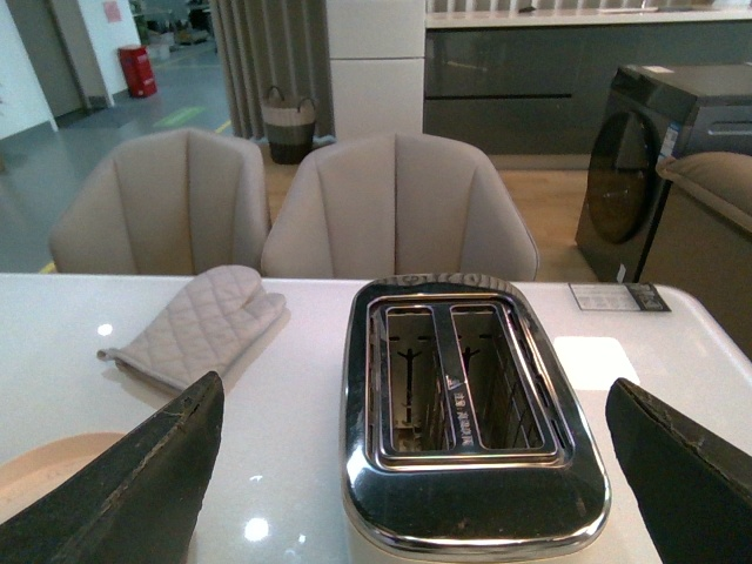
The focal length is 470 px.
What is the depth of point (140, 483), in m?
0.07
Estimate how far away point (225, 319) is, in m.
0.64
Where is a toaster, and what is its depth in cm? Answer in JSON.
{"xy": [471, 463], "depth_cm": 25.8}
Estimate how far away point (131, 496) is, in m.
0.07
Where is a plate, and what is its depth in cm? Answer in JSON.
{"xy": [32, 475], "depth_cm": 44.4}
